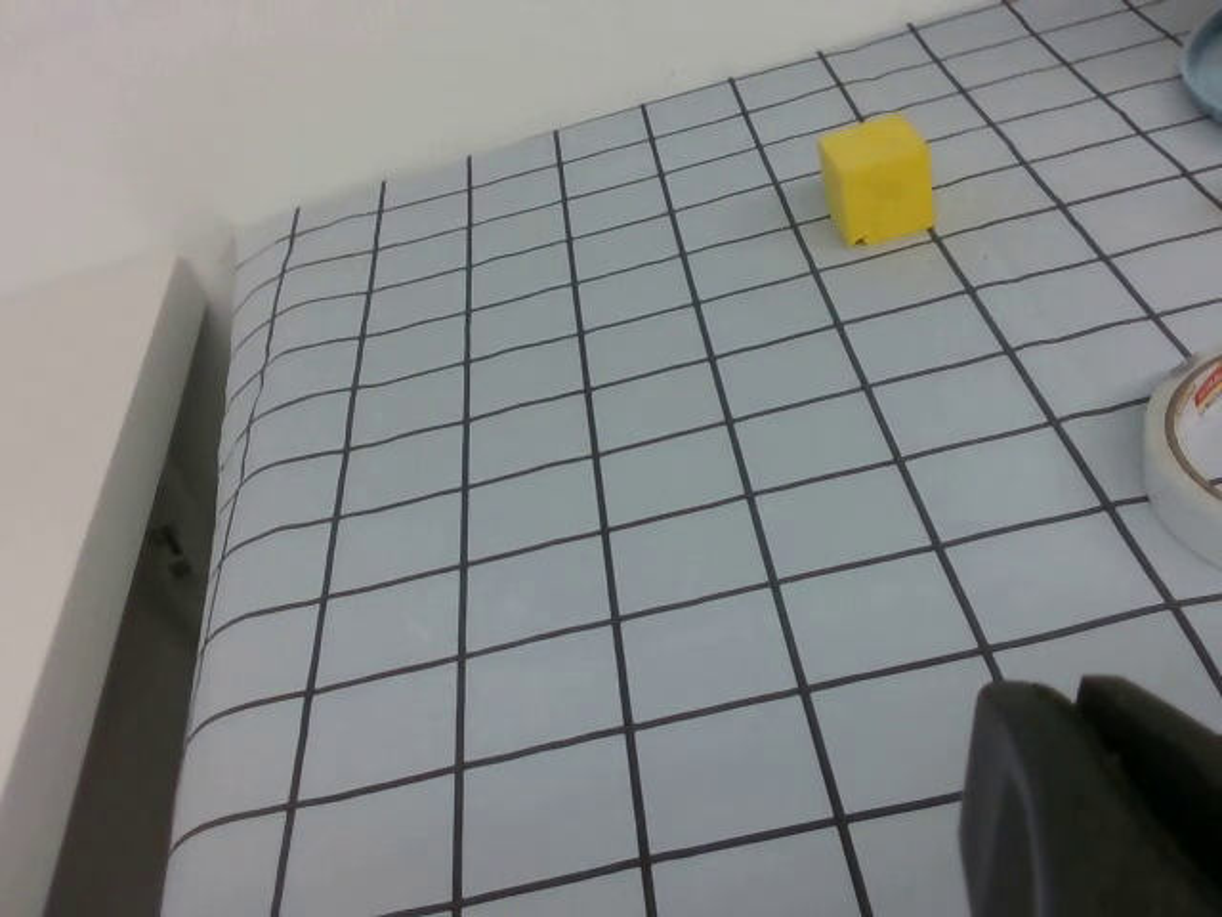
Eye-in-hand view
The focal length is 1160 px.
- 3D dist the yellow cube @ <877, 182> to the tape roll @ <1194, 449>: 17 centimetres
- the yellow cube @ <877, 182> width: 4 centimetres
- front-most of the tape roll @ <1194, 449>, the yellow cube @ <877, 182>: The tape roll
